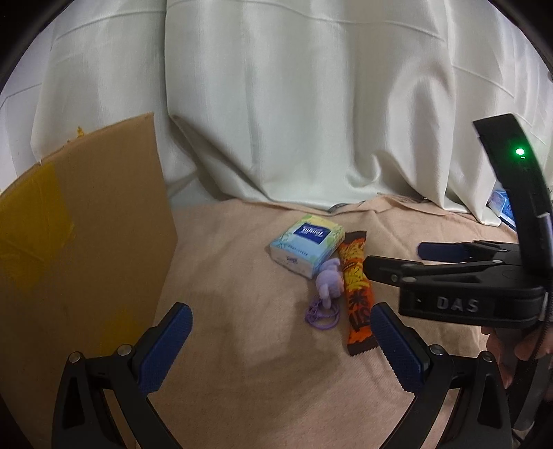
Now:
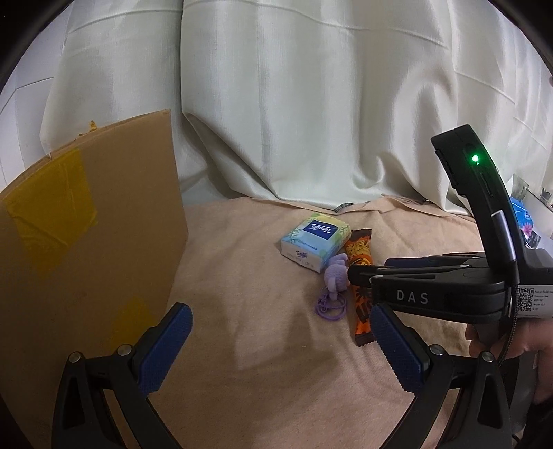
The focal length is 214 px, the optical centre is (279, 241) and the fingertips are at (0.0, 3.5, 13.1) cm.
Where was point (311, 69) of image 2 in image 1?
[302, 65]
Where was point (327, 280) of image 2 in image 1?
[319, 286]
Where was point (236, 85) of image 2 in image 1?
[222, 85]
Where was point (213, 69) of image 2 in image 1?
[198, 69]
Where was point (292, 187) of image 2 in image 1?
[285, 188]
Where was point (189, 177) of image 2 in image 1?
[179, 179]
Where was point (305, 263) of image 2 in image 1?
[296, 268]
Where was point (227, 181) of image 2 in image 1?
[217, 184]
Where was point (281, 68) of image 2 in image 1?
[269, 65]
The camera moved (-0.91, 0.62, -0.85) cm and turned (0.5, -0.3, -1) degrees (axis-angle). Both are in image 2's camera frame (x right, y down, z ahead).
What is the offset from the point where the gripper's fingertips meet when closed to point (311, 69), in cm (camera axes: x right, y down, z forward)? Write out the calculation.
Same point in image 1: (302, 65)
Lens distortion: too large to triangulate
Depth ≈ 20.5 cm
Right of the camera ≈ 4.1 cm
Down from the camera ≈ -22.0 cm
Offset = (right, down, depth) − fingertips = (4.1, -22.0, 20.5) − (0.0, 3.5, 13.1) = (4.1, -25.5, 7.4) cm
If I closed now, would that point be between the fingertips? no
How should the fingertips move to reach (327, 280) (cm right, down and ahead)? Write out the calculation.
Same point in image 1: (319, 286)
Lens distortion: small
Corrected for the turn = (319, 286) rotated by (-0.5, 0.3, 1) degrees = (319, 289)
Parallax in y = 289 − 280 = 9 px, too small to triangulate
Depth ≈ 18.9 cm
Right of the camera = (x − centre x) × depth / focal length = (327 − 279) × 18.9 / 214 = 4.2 cm
Down from the camera = (y − centre y) × depth / focal length = (280 − 241) × 18.9 / 214 = 3.4 cm
Offset = (right, down, depth) − fingertips = (4.2, 3.4, 18.9) − (0.0, 3.5, 13.1) = (4.2, -0.1, 5.8) cm
If I closed now, would that point be between the fingertips? no
